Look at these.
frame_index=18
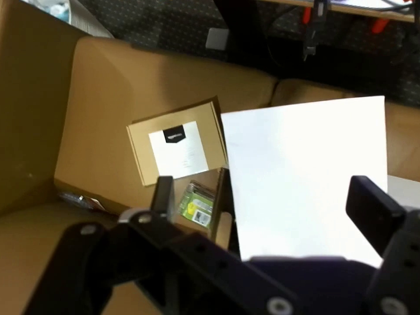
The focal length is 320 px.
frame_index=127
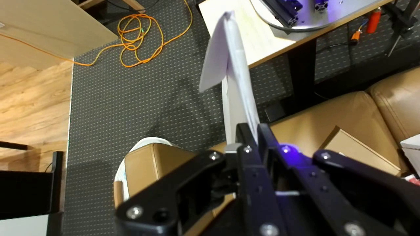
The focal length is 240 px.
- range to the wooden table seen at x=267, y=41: 533 millimeters
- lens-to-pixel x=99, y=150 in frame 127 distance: 1551 millimeters
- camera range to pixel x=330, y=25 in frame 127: 491 millimeters
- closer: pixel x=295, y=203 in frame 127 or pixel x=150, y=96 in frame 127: pixel x=295, y=203 in frame 127
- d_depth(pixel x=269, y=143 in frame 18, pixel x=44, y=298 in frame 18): 418 millimeters
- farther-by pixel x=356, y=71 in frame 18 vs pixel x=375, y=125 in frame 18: 691 millimeters
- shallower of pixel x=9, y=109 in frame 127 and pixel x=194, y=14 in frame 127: pixel x=194, y=14 in frame 127
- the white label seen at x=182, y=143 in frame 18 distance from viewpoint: 807 millimeters
